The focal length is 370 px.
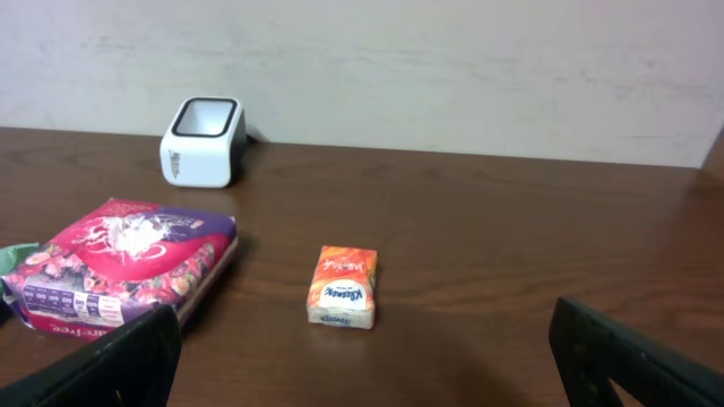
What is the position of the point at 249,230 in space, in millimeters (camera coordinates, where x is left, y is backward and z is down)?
(121, -408, 31)

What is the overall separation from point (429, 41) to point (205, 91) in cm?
34.8

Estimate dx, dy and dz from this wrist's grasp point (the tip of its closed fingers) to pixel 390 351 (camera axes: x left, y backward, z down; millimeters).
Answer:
(-25, -187, 80)

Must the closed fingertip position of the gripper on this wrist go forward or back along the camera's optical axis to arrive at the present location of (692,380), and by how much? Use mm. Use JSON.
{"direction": "back", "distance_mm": 38}

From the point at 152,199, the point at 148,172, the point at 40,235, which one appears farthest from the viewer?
the point at 148,172

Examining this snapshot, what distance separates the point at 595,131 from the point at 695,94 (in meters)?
0.141

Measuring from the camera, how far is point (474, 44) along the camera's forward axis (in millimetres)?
524

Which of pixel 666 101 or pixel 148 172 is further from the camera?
pixel 666 101

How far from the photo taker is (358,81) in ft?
1.827

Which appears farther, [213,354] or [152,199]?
[152,199]

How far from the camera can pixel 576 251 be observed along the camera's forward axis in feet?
1.306

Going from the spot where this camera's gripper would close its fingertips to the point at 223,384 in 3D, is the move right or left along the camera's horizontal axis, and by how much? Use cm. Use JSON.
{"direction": "left", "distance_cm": 9.4}

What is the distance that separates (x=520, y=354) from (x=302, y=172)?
0.361 metres

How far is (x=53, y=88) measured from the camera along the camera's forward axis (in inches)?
22.73

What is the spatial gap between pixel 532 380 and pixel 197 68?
1.889 ft

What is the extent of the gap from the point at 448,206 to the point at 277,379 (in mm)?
295

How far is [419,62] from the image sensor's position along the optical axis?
539 millimetres

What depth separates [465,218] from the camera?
445 mm

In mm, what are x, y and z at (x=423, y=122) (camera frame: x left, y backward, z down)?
(-104, -586, -127)

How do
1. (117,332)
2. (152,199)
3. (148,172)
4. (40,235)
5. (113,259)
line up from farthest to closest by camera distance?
(148,172) > (152,199) > (40,235) > (113,259) > (117,332)

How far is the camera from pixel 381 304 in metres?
0.321

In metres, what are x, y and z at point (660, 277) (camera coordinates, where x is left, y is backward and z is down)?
(-0.303, -0.365, 0.076)

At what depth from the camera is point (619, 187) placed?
0.533m

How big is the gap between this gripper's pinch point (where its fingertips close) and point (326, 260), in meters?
0.228

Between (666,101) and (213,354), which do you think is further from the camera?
(666,101)

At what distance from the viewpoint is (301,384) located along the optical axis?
25.5 cm

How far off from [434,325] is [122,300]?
0.234 meters
